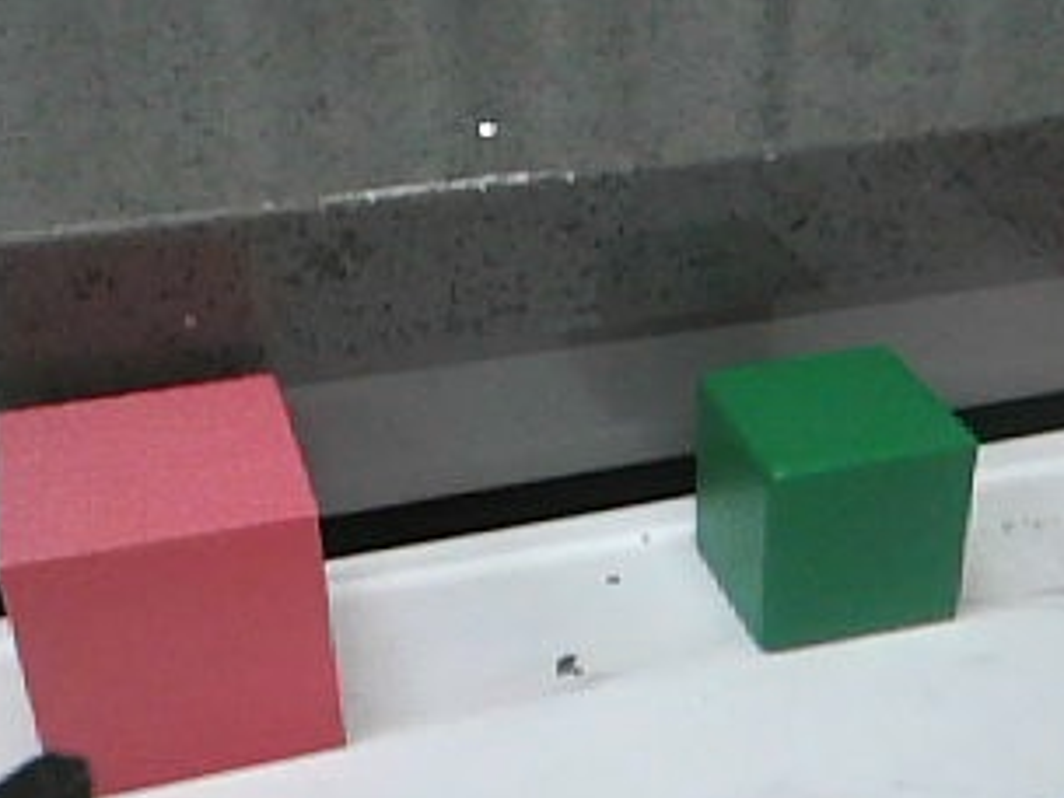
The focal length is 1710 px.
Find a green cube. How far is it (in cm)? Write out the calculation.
Pixel: (831, 460)
Endpoints: (817, 358), (857, 635)
Apparent span = sqrt((857 - 817)^2 + (635 - 358)^2) = 280 px
True span ≈ 6.5 cm
Distance from the camera = focal length * true span / apparent span = 1710 * 6.5 / 280 = 39.7 cm
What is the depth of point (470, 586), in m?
0.408
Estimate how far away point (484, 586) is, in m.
0.408
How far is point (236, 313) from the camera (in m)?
0.377
